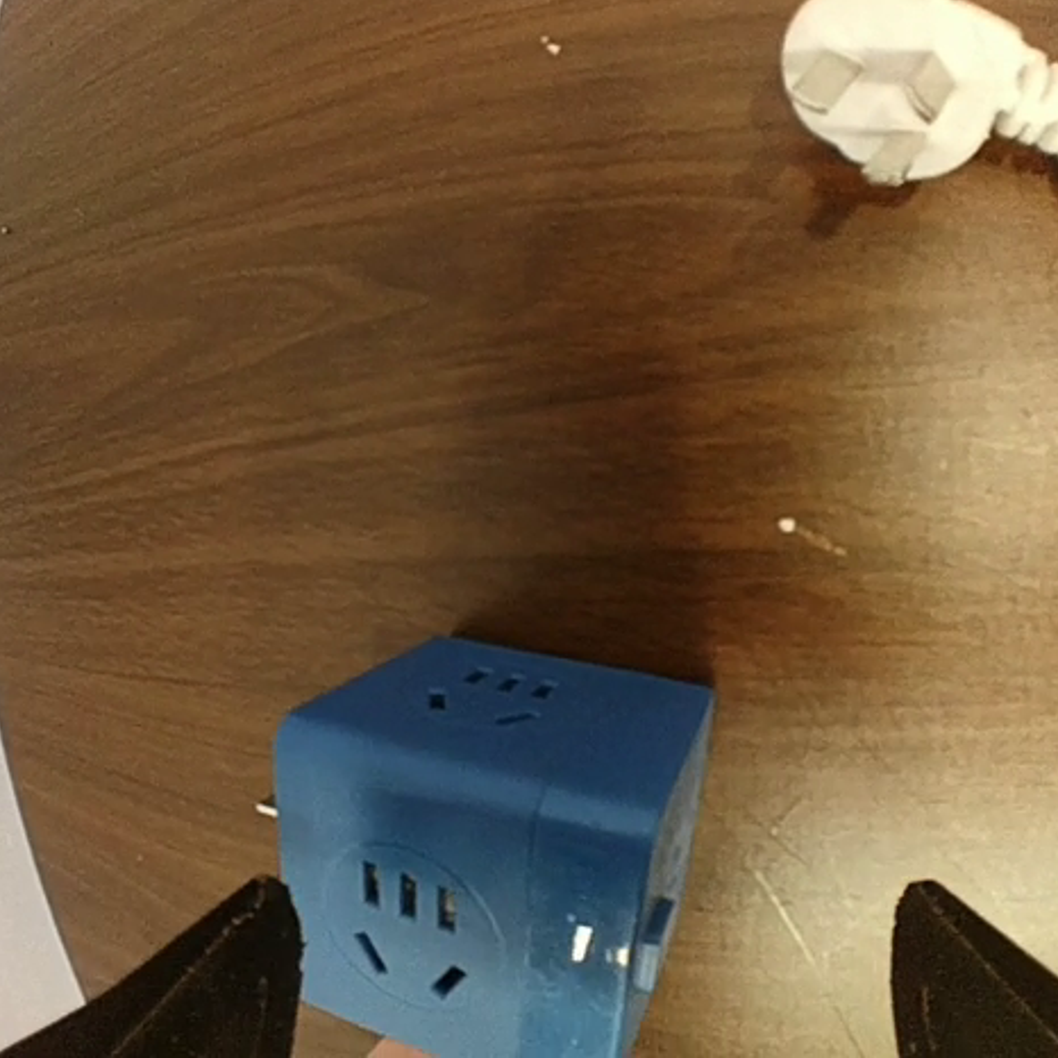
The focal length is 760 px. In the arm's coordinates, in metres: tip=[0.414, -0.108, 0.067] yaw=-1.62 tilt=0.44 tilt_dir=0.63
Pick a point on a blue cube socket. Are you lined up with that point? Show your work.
Blue cube socket: pixel (489, 807)
Where the gripper would land: (595, 931)
Offset right in the picture ≈ -0.015 m
Offset up in the picture ≈ 0.017 m
Picture right, in the arm's axes = (cos(yaw), sin(yaw)) = (cos(-1.62), sin(-1.62)) = (-0.049, -0.999)
Picture up, in the arm's axes = (-sin(yaw), cos(yaw)) = (0.999, -0.049)
Move = offset right · picture right + offset up · picture up = -0.015 · (-0.049, -0.999) + 0.017 · (0.999, -0.049) = (0.018, 0.014) m
Target = tip + move = (0.414, -0.108) + (0.018, 0.014) = (0.432, -0.094) m
Length of the move = √(0.018² + 0.014²) = 0.023 m
Lined up (within 0.02 m)? 0.023 ≥ 0.02, so no
